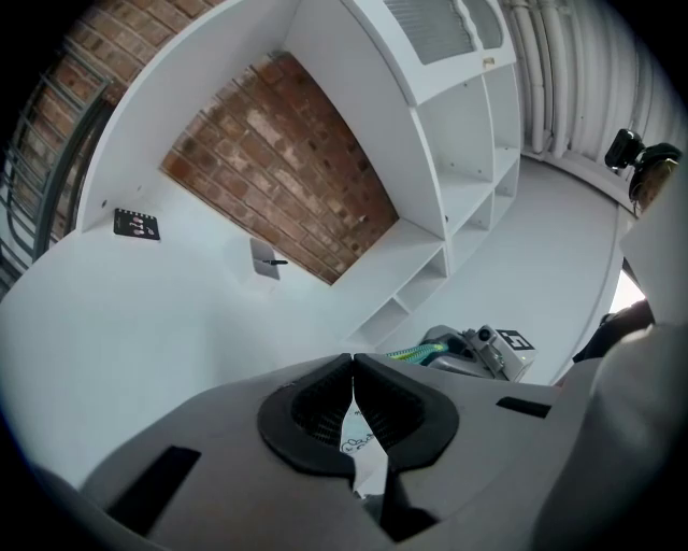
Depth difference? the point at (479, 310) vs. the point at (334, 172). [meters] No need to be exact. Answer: Relative to the point at (334, 172), the point at (479, 310) is further back by 0.12m.
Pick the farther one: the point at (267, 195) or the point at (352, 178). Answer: From the camera's viewpoint, the farther of the point at (267, 195) and the point at (352, 178) is the point at (352, 178).
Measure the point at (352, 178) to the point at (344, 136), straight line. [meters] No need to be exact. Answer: Going straight from the point at (352, 178) to the point at (344, 136) covers 0.15m.
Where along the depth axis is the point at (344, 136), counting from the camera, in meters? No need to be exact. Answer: Relative to the camera, the point at (344, 136) sits at a depth of 0.44m.
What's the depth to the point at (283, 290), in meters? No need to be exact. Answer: The point at (283, 290) appears at a camera distance of 0.52m.
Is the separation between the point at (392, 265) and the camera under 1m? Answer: yes
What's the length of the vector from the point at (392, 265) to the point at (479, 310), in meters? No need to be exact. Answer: The direct distance between the point at (392, 265) and the point at (479, 310) works out to 0.50m.
